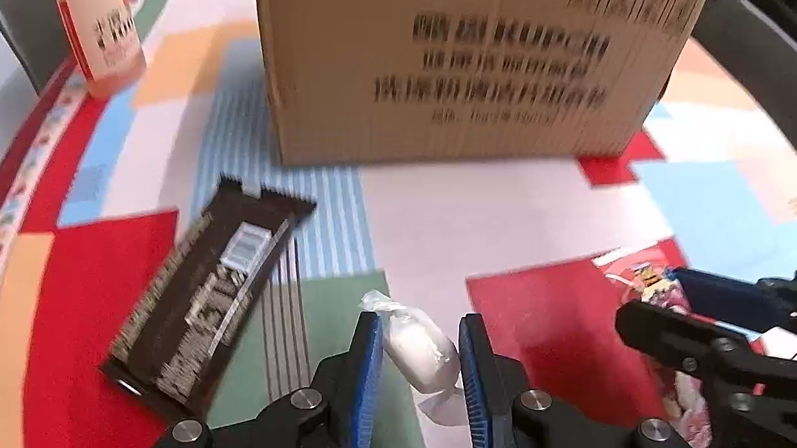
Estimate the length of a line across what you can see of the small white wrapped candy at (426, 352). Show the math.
Physical size ~ 1.9 cm
Edges: (398, 370), (450, 339)
Apparent size = sqrt((450 - 398)**2 + (370 - 339)**2) = 61 px
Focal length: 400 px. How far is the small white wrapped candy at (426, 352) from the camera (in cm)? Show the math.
Distance from the camera = focal length * physical size / apparent size = 400 * 1.9 / 61 = 12.5 cm
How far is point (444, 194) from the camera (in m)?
0.224
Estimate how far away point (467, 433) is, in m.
0.150
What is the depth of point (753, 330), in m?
0.112
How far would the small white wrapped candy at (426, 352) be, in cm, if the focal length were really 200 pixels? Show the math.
Distance from the camera = focal length * physical size / apparent size = 200 * 1.9 / 61 = 6.2 cm
